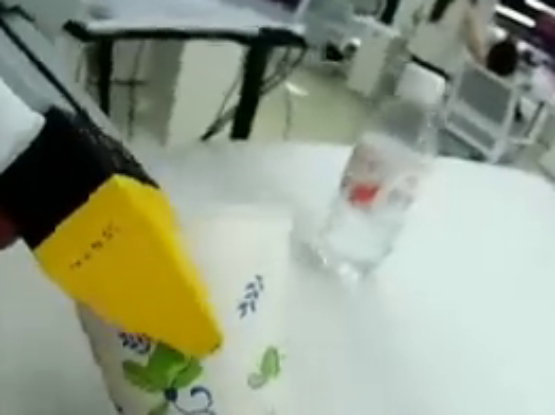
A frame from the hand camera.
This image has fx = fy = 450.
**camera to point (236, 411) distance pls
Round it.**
Roughly 4 inches

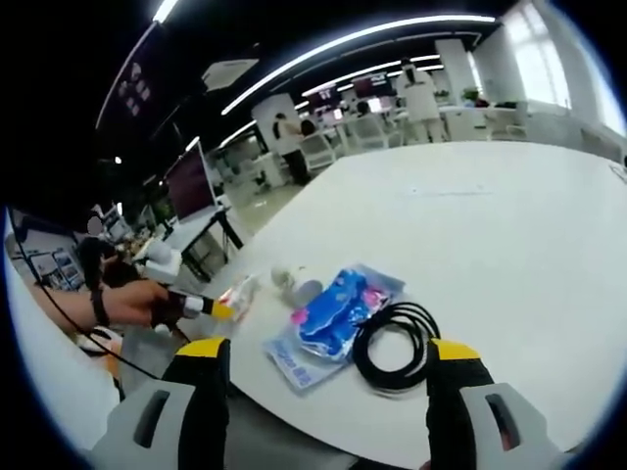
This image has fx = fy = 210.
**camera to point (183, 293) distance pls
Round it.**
Roughly 12 inches

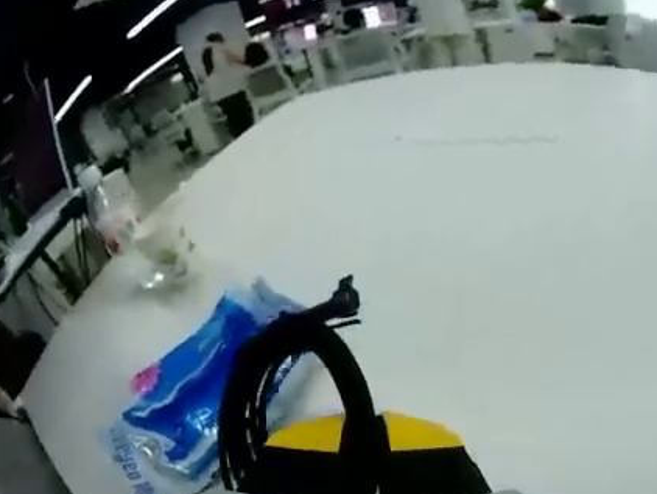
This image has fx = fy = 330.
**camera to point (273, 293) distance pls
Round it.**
Roughly 10 inches

